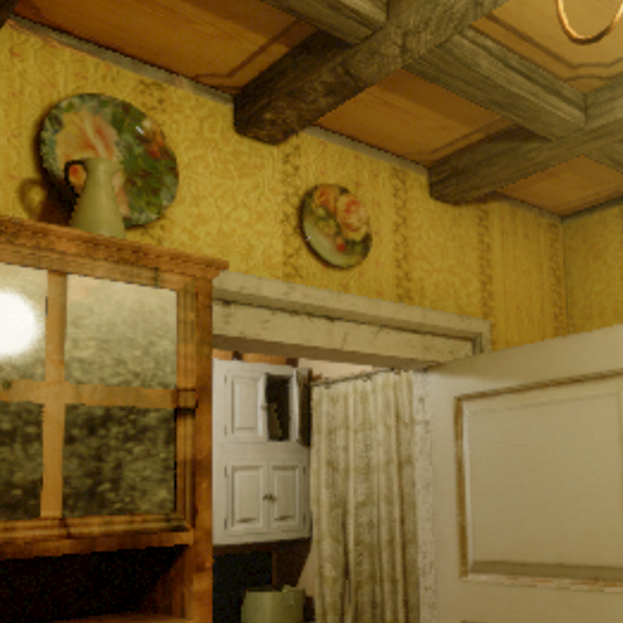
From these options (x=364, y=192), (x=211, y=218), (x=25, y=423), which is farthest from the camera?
(x=364, y=192)

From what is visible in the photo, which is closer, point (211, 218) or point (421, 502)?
point (211, 218)

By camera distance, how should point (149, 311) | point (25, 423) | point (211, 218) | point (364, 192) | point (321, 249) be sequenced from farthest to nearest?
1. point (364, 192)
2. point (321, 249)
3. point (211, 218)
4. point (149, 311)
5. point (25, 423)

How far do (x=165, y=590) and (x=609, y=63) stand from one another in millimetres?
1981

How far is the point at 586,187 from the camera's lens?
3.27m

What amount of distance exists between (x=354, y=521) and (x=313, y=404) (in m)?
0.88

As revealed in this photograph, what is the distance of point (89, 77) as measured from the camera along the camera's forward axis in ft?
8.03

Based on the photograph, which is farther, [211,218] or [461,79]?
[211,218]

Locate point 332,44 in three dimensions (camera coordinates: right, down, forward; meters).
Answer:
(0.09, -0.73, 2.25)

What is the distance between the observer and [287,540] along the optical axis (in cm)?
527

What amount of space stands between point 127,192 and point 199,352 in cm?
70

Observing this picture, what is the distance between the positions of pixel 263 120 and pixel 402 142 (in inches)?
23.9

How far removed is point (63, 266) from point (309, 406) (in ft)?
11.7

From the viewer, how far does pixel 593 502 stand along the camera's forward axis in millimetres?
2275

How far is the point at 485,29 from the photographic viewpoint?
2.23 metres

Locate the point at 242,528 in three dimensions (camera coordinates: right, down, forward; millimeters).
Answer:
(-387, 1332, 4731)

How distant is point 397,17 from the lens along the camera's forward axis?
2020 millimetres

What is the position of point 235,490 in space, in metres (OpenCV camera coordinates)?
(-0.43, 1.11, 4.78)

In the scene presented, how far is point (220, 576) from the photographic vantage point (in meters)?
5.10

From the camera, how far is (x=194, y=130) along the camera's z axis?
2597 millimetres

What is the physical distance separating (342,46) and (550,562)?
170 cm

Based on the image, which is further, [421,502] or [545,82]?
[421,502]

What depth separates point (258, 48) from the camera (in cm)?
243
